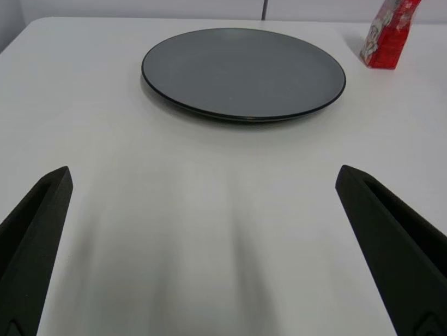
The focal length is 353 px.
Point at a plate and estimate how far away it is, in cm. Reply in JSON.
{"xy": [243, 73], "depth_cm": 41.6}
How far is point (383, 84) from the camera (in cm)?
41.4
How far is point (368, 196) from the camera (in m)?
0.104
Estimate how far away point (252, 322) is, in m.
0.198
